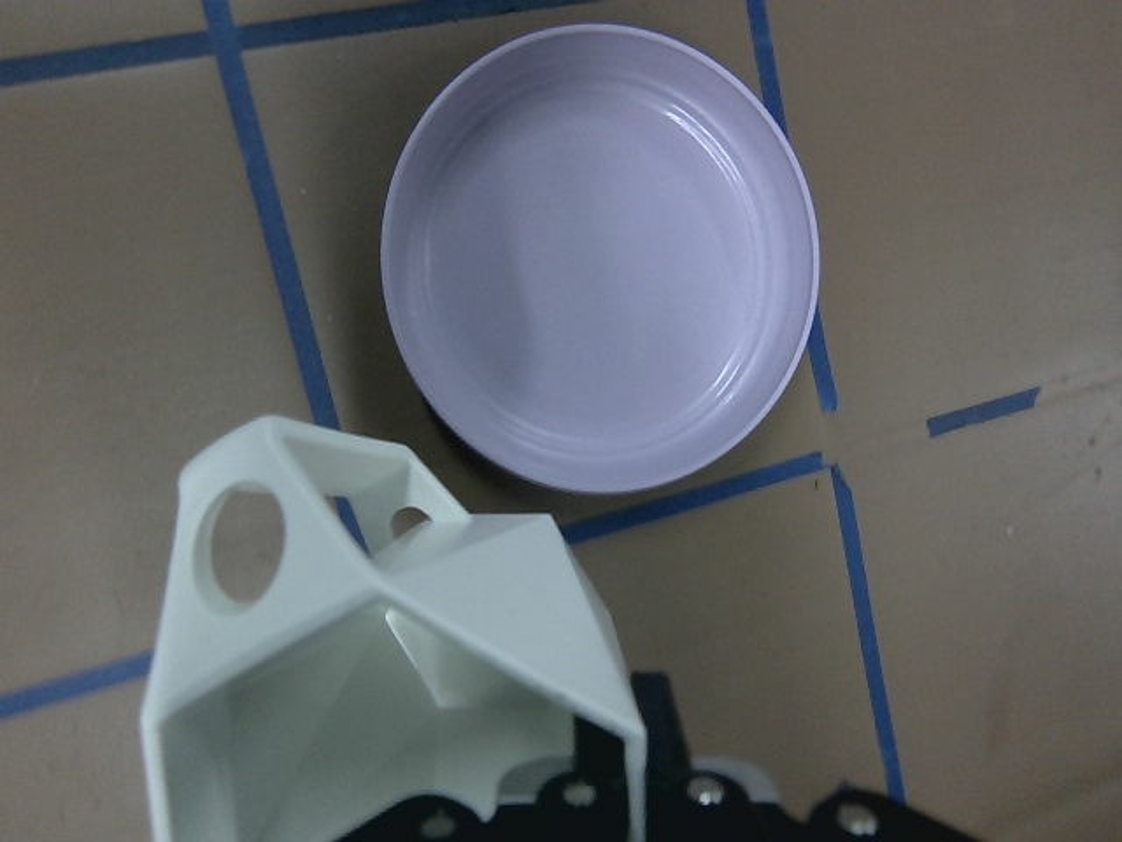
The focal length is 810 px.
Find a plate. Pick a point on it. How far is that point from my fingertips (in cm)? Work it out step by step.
Where the fingertips would meet: at (628, 715), depth: about 16.0 cm
Plate: at (602, 232), depth: about 37.1 cm
Ahead = object depth - fingertip depth = 37.1 - 16.0 = 21.1 cm
Right of the fingertips: about 0.3 cm
Down from the fingertips: about -14.4 cm
Total distance = sqrt(ahead^2 + right^2 + down^2) = sqrt(21.1^2 + 0.3^2 + (-14.4)^2) = 25.5 cm
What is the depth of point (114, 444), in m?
0.330
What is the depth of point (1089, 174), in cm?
44.3
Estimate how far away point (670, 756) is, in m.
0.126
